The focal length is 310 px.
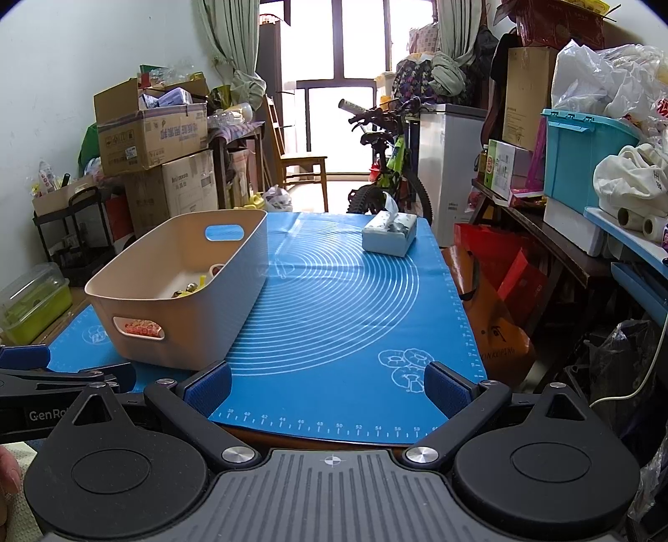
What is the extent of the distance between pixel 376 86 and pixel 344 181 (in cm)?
109.5

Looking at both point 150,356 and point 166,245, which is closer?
point 150,356

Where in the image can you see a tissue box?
[388, 234]

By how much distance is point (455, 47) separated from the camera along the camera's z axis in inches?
58.40

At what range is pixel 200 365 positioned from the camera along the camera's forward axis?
1.104 feet

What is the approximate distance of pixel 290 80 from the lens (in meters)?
2.428

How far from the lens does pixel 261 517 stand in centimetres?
4.1

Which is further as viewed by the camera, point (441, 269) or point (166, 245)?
point (441, 269)

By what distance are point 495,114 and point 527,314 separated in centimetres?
89.3

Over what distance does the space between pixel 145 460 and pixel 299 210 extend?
7.676 feet

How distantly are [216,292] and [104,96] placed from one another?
113.0 centimetres

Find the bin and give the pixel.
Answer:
(184,288)

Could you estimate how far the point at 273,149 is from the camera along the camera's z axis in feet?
6.695

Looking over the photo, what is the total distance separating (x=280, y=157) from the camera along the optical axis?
206.5 cm

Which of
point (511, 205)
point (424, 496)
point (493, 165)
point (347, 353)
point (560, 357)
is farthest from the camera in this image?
point (493, 165)

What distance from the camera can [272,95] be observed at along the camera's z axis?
209.4cm

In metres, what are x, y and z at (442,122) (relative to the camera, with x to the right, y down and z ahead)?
(0.575, -0.905, 1.400)

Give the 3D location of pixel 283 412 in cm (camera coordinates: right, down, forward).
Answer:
(-5.2, 12.4, 30.8)

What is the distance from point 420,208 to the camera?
1.668 metres
